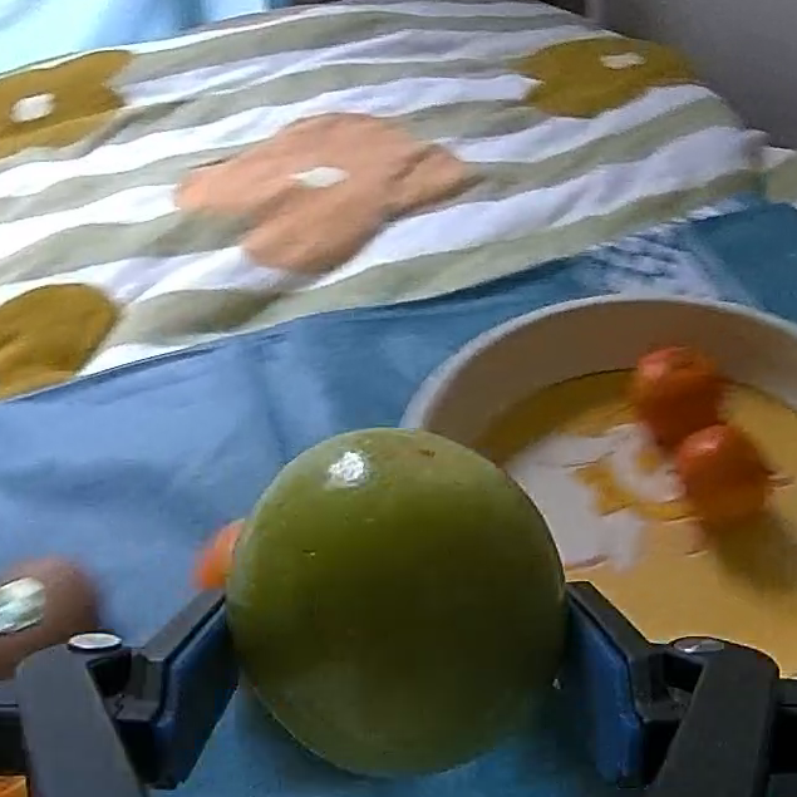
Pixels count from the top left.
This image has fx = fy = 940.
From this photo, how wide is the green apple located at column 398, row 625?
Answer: About 4.8 cm
